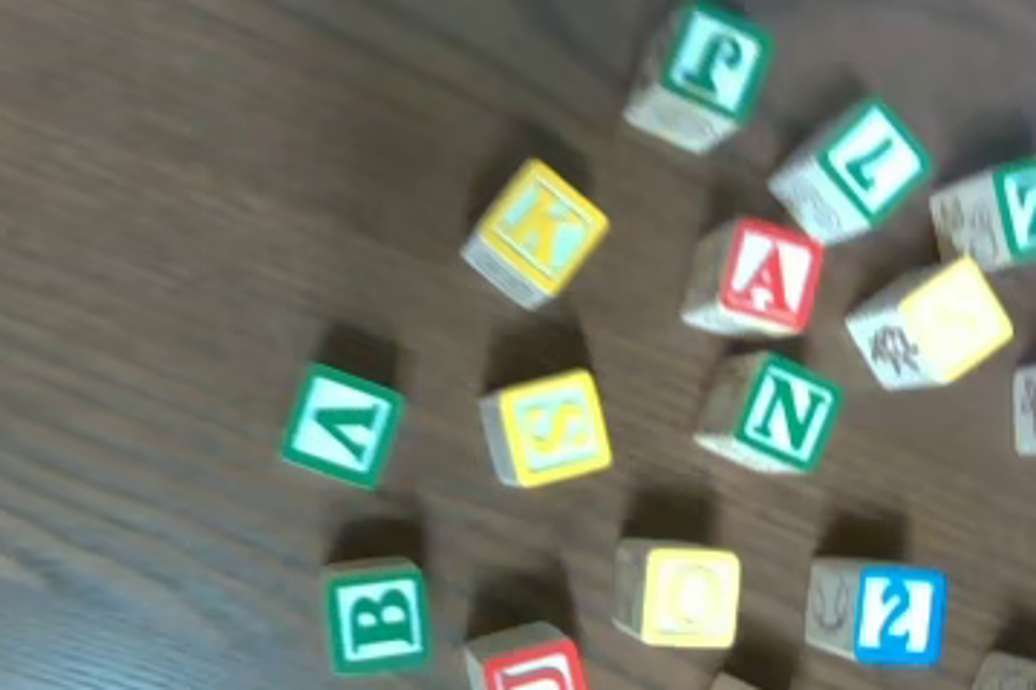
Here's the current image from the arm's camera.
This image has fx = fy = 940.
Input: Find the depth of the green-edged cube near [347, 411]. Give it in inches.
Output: 11.0 in
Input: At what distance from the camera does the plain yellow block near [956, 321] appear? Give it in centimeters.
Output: 29.7 cm
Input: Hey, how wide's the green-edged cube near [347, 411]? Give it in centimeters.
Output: 3.0 cm
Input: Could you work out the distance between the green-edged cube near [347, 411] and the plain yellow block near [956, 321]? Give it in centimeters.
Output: 19.7 cm
